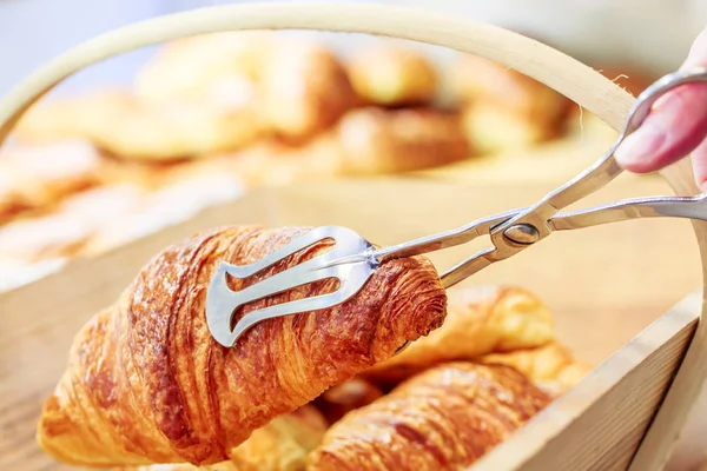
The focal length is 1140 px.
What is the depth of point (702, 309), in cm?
37.3
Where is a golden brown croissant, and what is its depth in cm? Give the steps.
Pixel: (211, 383)
Endpoints: (41, 418), (437, 277)
Size in pixels = sqrt((437 - 41)^2 + (418 - 277)^2) = 420 px
Real size ≈ 14.0 cm
Depth = focal length * real size / size in pixels = 1140 * 14.0 / 420 = 38.0 cm
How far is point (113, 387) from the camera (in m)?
0.399
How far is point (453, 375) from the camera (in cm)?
47.4
